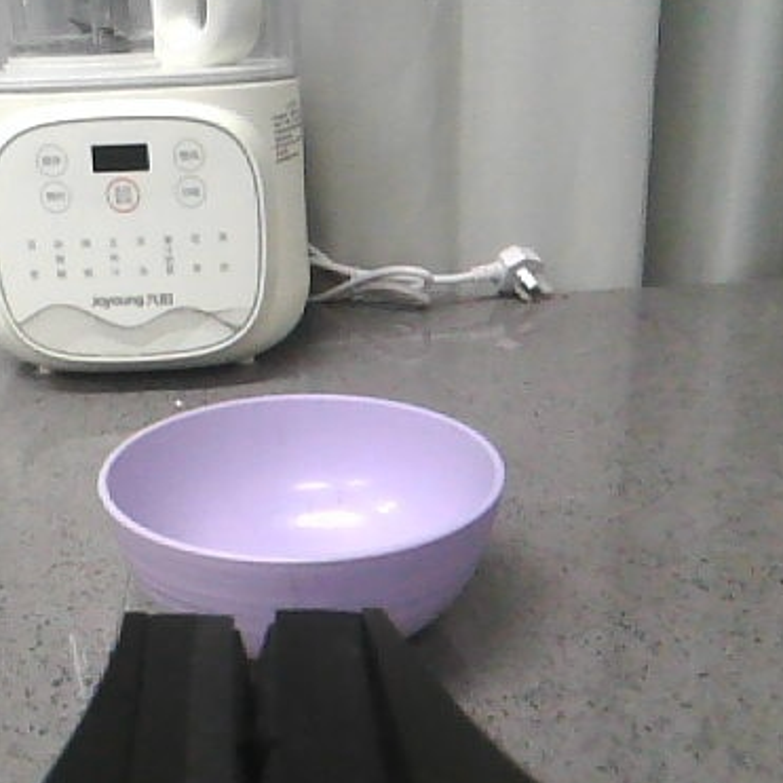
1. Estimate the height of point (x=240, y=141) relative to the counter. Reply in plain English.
It's 5 in up.
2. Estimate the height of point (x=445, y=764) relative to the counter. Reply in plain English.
It's 6 in up.
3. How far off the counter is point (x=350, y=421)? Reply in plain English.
It's 2 in up.
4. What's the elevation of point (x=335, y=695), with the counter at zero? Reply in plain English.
Its height is 5 in.
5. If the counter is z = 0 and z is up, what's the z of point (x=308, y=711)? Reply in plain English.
Its height is 5 in.
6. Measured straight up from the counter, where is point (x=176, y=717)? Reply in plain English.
Its height is 6 in.
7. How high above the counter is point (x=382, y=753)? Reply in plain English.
Its height is 5 in.
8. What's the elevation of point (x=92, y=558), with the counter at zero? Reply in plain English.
Its height is 0 in.
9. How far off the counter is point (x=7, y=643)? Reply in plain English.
It's 0 in up.
